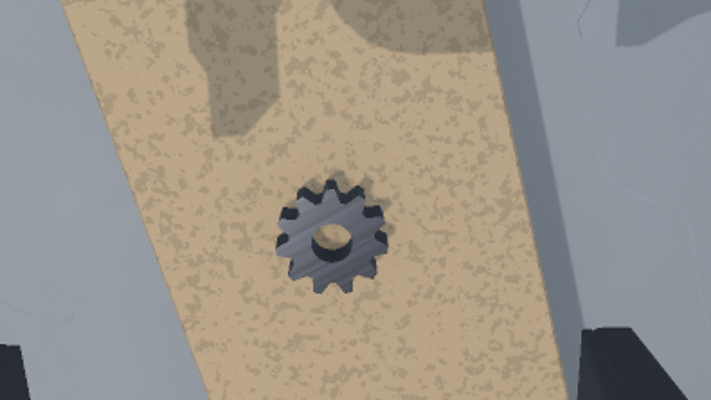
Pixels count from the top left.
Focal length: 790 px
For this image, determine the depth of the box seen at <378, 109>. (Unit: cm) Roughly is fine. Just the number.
20
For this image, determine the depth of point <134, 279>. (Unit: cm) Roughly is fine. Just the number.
27
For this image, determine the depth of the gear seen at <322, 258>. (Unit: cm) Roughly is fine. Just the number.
21
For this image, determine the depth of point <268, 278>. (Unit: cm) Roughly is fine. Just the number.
22
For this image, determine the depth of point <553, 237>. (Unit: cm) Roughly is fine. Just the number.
27
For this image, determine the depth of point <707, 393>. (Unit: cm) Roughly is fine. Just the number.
29
